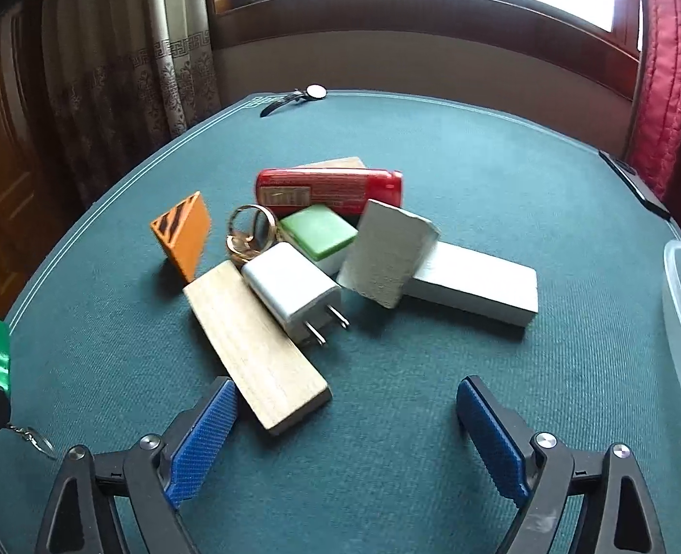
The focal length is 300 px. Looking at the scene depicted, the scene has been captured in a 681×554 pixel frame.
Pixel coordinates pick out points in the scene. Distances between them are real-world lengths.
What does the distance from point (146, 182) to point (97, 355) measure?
22.3 cm

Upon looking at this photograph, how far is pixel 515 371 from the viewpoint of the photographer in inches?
4.62

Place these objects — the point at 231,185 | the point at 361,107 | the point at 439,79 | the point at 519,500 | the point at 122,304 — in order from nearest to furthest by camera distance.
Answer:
the point at 519,500
the point at 122,304
the point at 231,185
the point at 361,107
the point at 439,79

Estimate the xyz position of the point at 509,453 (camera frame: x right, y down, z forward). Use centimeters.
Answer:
(4.8, 4.9, 6.4)

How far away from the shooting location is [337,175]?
6.65 inches

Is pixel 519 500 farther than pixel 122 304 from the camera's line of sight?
No

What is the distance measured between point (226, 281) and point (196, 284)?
0.018m

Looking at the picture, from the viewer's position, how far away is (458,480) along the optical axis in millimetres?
89

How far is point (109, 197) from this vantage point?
27.1 cm

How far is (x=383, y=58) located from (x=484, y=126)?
1.145 feet

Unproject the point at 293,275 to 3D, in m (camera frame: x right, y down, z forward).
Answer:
(-0.021, -0.001, 0.132)

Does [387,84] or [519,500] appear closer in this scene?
[519,500]

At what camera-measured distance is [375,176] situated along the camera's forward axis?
16.5 cm

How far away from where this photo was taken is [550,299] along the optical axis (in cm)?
14.2

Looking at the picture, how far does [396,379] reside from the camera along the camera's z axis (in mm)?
121

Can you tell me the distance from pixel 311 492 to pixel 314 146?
0.282m

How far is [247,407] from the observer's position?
11.5 cm

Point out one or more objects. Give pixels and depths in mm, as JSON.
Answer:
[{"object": "wooden block", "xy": [257, 343], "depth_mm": 119}]
